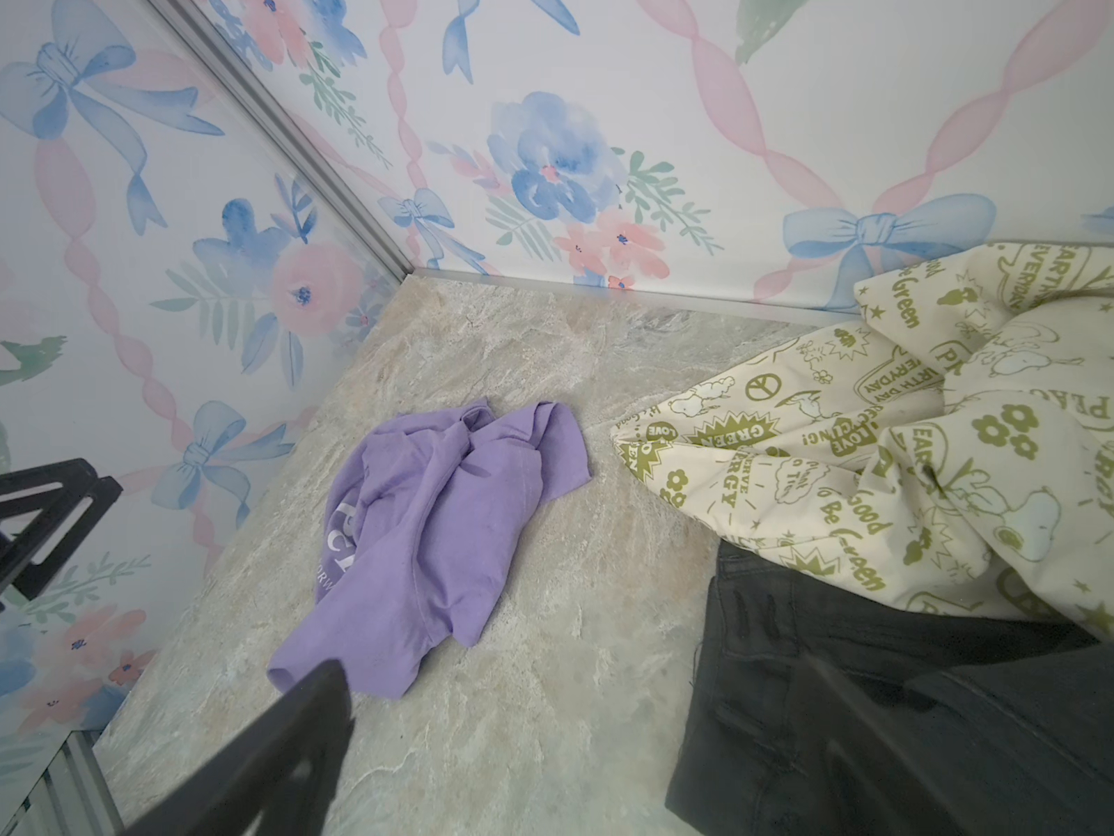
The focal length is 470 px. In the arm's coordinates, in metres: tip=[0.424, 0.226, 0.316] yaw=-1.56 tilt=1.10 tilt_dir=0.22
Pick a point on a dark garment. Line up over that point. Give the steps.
Dark garment: pixel (1050, 733)
Where the gripper would land: (723, 731)
Error right in the picture ≈ 0.132 m
Error up in the picture ≈ -0.005 m
Picture right, in the arm's axes = (cos(yaw), sin(yaw)) = (cos(-1.56), sin(-1.56)) = (0.011, -1.000)
Picture up, in the arm's axes = (-sin(yaw), cos(yaw)) = (1.000, 0.011)
Move = error right * picture right + error up * picture up = 0.132 * (0.011, -1.000) + (-0.005) * (1.000, 0.011) = (-0.004, -0.132) m
Goal = tip + move = (0.424, 0.226) + (-0.004, -0.132) = (0.420, 0.094) m
Length of the move = sqrt((-0.004)^2 + (-0.132)^2) = 0.132 m
Lined up already (within 0.02 m)? 0.132 >= 0.02, so no
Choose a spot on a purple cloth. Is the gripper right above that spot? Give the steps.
Purple cloth: pixel (443, 483)
Where the gripper would land: (723, 731)
Error right in the picture ≈ -0.223 m
Error up in the picture ≈ 0.192 m
Picture right, in the arm's axes = (cos(yaw), sin(yaw)) = (cos(-1.56), sin(-1.56)) = (0.011, -1.000)
Picture up, in the arm's axes = (-sin(yaw), cos(yaw)) = (1.000, 0.011)
Move = error right * picture right + error up * picture up = -0.223 * (0.011, -1.000) + 0.192 * (1.000, 0.011) = (0.190, 0.225) m
Goal = tip + move = (0.424, 0.226) + (0.190, 0.225) = (0.614, 0.451) m
Length of the move = sqrt(0.190^2 + 0.225^2) = 0.294 m
Lined up (within 0.02 m)? 0.294 >= 0.02, so no
